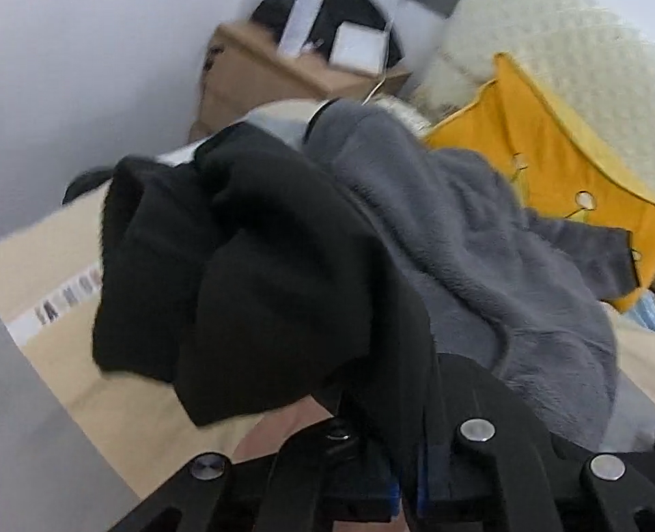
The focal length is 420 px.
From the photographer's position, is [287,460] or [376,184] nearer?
[287,460]

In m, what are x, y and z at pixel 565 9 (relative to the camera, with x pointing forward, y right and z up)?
(0.726, 0.531, 0.601)

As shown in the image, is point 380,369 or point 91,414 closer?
point 380,369

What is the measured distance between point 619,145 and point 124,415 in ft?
3.489

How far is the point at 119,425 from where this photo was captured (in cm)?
31.9

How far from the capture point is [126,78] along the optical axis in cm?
83.8

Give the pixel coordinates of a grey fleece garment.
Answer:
(479, 253)

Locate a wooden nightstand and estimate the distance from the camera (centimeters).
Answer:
(265, 74), 90.4 centimeters

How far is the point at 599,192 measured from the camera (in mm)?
757

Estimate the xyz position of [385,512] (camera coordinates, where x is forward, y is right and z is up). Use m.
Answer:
(0.069, 0.009, -0.047)

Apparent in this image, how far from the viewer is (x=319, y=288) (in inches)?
3.23

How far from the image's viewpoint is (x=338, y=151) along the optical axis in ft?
1.847

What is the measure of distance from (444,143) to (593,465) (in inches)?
33.64

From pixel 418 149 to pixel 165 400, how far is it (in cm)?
44.7

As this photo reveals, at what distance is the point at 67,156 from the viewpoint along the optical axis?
0.845 metres

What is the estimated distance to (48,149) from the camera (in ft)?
2.579

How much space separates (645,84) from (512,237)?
1.915 feet

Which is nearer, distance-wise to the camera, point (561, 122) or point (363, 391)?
point (363, 391)

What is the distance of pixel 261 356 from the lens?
85mm
